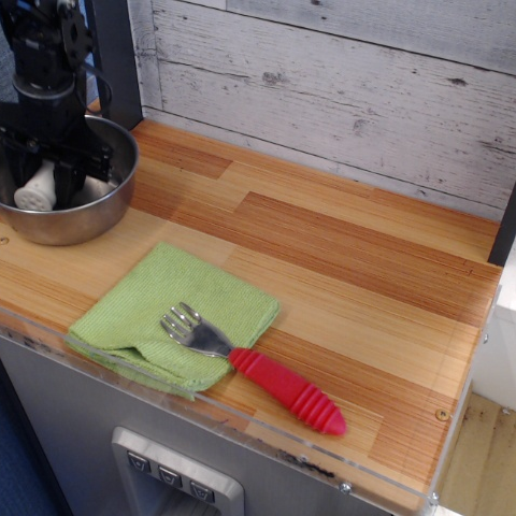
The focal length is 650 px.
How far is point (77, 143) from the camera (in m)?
0.472
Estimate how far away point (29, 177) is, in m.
0.519
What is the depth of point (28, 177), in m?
0.517
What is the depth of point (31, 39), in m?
0.409
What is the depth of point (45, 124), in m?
0.455
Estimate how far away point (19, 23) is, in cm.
42.1
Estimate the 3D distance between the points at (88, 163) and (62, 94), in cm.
6.5
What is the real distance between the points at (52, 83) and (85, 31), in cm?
4.0
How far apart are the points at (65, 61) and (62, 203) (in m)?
0.125
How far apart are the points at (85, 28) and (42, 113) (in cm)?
6.7
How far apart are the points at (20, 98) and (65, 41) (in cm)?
6.6
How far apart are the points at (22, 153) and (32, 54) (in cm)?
9.5
